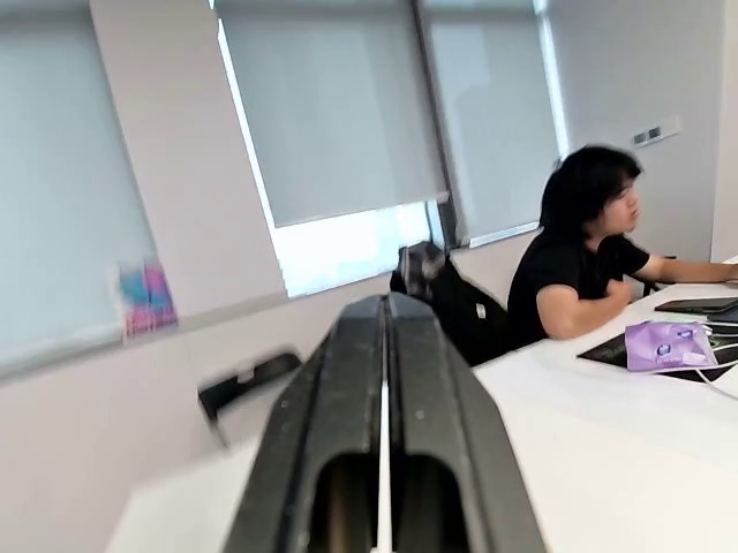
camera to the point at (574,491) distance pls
38.1 cm
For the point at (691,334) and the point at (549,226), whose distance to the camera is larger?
the point at (549,226)
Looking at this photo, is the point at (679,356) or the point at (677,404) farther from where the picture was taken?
the point at (679,356)
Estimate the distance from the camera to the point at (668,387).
51.6 cm
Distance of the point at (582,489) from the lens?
37.9 cm
